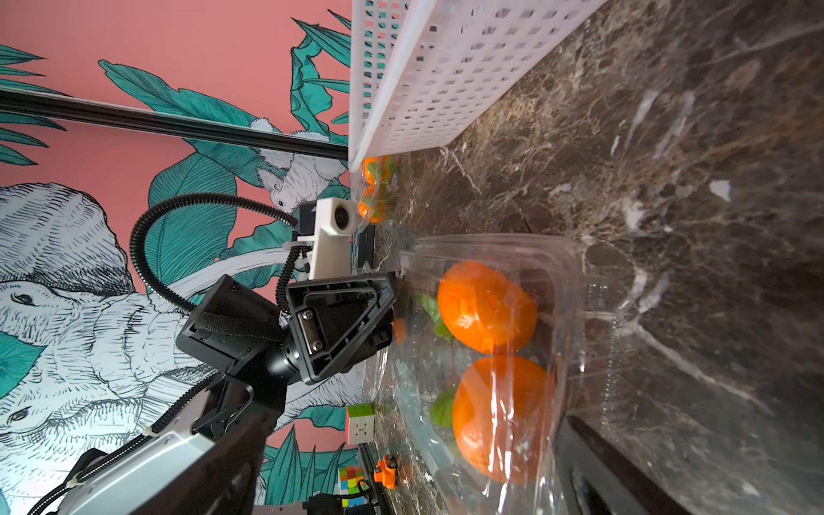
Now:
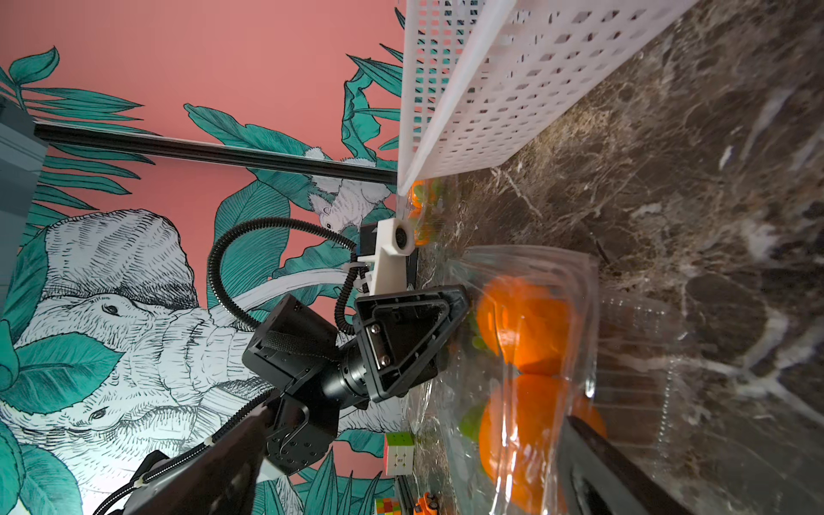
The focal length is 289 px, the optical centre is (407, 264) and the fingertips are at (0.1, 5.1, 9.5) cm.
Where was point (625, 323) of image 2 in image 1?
[543, 286]
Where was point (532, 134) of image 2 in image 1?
[474, 116]
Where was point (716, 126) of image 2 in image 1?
[609, 118]
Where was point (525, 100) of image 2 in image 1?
[462, 85]
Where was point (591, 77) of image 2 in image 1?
[519, 67]
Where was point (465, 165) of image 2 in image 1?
[413, 144]
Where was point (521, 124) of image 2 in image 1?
[461, 106]
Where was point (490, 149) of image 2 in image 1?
[436, 129]
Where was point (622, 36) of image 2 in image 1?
[541, 32]
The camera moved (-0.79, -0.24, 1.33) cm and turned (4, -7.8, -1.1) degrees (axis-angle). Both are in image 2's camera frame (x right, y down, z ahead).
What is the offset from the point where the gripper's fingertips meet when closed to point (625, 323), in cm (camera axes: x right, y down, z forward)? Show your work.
Match in image 1: (543, 286)
Lens distortion: small
Without the rotation = (543, 286) rotated by (-4, 7.8, 1.1) degrees = (595, 312)
Parallax in x = 595 − 625 = -30 px
Pixels from centre = 595 − 407 = 188 px
Depth = (focal length × move right − pixels from centre × move ahead) / parallax = (289 × (-0.79) − 188 × 1.33) / (-30) = (-228.31 − 250.04) / (-30) = -478.35 / (-30) = 15.9 cm
Right of the camera ≈ 12.0 cm
Down from the camera ≈ 3.0 cm
From the fingertips = (right, down, depth) − fingertips = (12.0, 3.0, 15.9) − (0.1, 5.1, 9.5) = (11.9, -2.1, 6.4) cm
Would the fingertips close on that exact spot? no
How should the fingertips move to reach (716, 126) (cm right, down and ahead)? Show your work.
Match in image 1: (609, 118)
Lens distortion: small
Without the rotation = (609, 118) rotated by (-4, 7.8, 1.1) degrees = (669, 132)
Parallax in x = 669 − 716 = -47 px
Pixels from centre = 669 − 407 = 262 px
Depth = (focal length × move right − pixels from centre × move ahead) / parallax = (289 × (-0.79) − 262 × 1.33) / (-47) = (-228.31 − 348.46) / (-47) = -576.77 / (-47) = 12.3 cm
Right of the camera ≈ 13.2 cm
Down from the camera ≈ -5.5 cm
From the fingertips = (right, down, depth) − fingertips = (13.2, -5.5, 12.3) − (0.1, 5.1, 9.5) = (13.1, -10.6, 2.8) cm
Would the fingertips close on that exact spot? no
